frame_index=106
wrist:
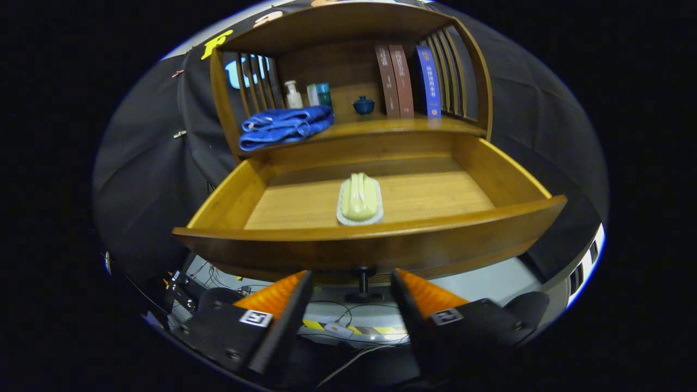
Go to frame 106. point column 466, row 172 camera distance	14 inches
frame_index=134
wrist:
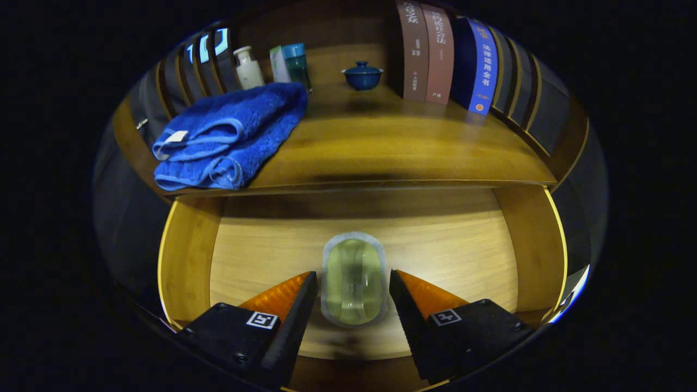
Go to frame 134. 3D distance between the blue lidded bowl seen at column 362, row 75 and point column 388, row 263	13 inches
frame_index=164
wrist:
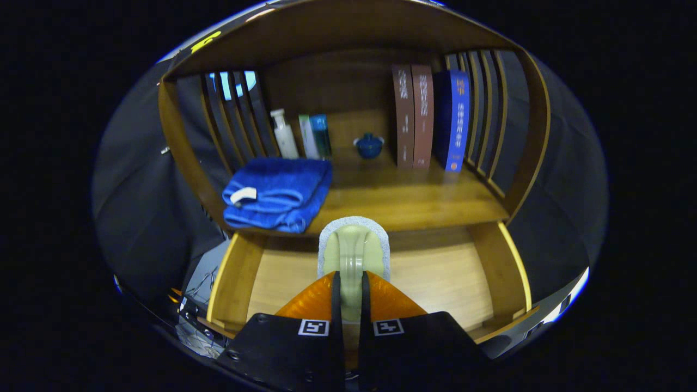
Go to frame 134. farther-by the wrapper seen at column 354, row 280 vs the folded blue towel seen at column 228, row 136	2 inches
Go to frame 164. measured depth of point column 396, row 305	3 inches
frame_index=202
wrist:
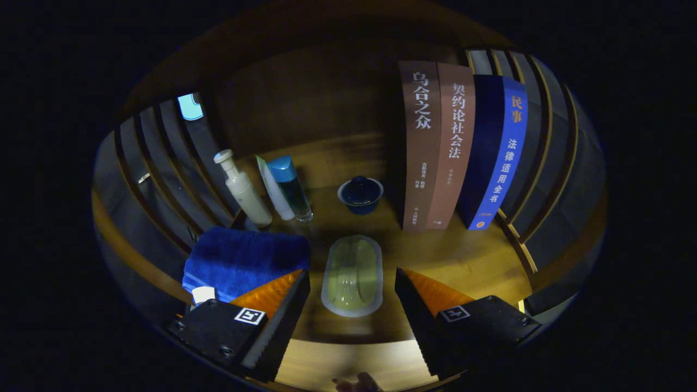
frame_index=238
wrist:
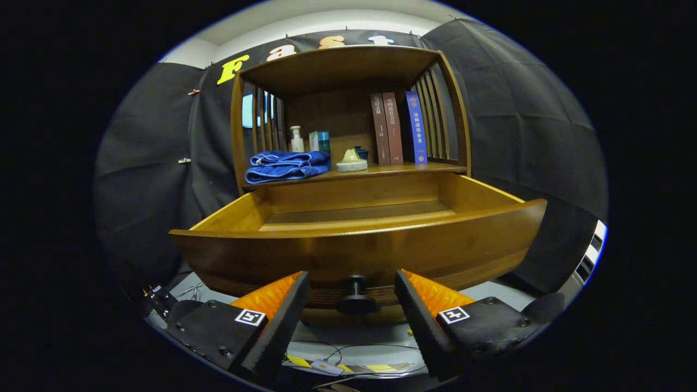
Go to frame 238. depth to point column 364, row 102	24 inches
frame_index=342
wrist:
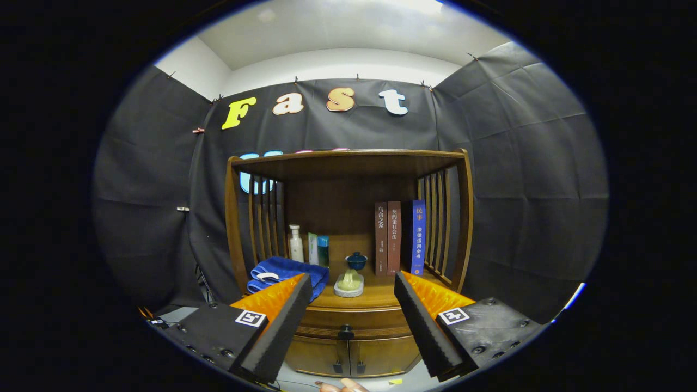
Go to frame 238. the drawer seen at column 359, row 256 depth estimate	6 inches
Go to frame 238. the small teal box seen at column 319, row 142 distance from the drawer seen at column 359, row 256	20 inches
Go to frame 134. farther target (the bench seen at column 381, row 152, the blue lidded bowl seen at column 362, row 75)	the blue lidded bowl
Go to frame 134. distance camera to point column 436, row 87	8 inches
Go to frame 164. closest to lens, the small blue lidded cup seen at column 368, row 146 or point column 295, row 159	point column 295, row 159
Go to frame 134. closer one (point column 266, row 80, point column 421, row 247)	point column 421, row 247
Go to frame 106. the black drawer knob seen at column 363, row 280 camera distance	6 inches
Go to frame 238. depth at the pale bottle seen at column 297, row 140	22 inches
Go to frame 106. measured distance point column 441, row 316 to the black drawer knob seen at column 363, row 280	3 inches
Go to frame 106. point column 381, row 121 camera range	15 inches
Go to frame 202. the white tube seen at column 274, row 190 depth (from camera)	11 inches
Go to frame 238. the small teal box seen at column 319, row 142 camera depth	22 inches
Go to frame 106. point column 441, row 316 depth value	2 inches
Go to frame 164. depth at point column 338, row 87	15 inches
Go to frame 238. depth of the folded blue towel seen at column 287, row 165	14 inches
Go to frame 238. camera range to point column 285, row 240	5 inches
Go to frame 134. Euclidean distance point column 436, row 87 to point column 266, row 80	13 inches
